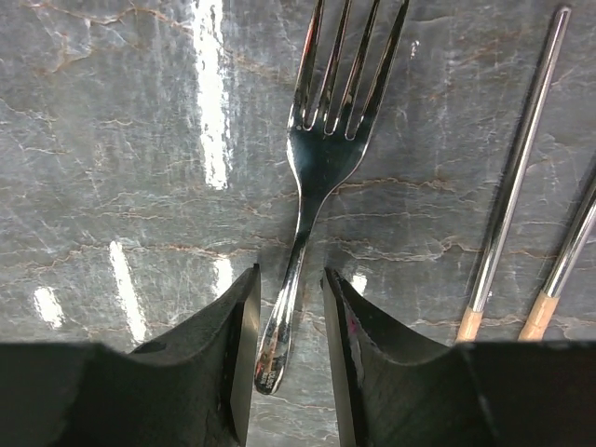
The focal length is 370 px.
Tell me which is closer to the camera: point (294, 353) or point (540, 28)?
point (540, 28)

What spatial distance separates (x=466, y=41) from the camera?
0.326 feet

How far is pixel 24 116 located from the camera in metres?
0.13

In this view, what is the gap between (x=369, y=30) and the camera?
10.1 cm

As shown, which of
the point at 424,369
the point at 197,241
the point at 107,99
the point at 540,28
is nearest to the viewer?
the point at 424,369

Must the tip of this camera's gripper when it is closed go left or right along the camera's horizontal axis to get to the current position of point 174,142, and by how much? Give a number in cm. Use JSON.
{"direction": "left", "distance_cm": 4.1}

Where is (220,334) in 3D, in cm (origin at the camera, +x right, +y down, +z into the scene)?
(-1.7, 2.5, 8.2)

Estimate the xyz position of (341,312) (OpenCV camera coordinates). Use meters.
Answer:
(0.012, 0.023, 0.097)

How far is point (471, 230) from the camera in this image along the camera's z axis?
0.13 m

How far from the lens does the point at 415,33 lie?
100mm

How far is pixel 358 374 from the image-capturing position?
0.07 m

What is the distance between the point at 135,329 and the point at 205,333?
128 mm

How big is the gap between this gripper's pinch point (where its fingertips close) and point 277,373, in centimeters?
7.1

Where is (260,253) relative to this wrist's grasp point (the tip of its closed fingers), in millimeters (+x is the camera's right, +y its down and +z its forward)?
(-13, -9, 1)

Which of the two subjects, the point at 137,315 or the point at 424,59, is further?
the point at 137,315

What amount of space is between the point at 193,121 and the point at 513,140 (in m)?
0.10

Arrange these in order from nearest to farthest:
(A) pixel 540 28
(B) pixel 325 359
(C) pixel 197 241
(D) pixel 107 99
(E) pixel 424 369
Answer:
(E) pixel 424 369
(A) pixel 540 28
(D) pixel 107 99
(C) pixel 197 241
(B) pixel 325 359

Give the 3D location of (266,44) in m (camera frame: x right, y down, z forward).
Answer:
(-0.009, -0.053, 0.107)

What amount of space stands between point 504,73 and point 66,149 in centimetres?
15.0

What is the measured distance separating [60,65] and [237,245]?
0.09 metres

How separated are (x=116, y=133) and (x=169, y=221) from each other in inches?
1.51

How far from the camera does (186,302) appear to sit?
0.17 meters

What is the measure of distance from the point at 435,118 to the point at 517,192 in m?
0.04

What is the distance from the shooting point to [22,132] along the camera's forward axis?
134 mm

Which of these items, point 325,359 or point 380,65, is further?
point 325,359

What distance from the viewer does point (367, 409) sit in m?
0.06

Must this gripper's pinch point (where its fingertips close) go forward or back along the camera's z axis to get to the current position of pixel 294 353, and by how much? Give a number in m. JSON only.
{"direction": "forward", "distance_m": 0.033}
